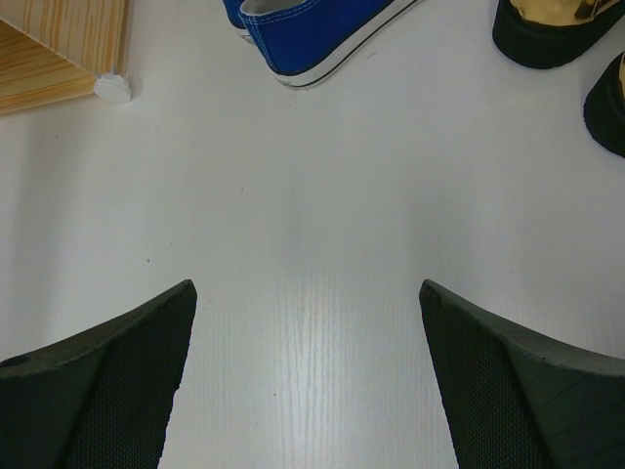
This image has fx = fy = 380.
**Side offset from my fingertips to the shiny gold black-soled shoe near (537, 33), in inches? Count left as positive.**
-6.0

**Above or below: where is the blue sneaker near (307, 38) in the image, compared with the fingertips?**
above

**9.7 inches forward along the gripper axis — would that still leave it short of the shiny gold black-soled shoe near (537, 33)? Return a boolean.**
false

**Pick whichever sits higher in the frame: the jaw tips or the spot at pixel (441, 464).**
the jaw tips

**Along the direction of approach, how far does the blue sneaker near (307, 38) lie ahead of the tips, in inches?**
9.2

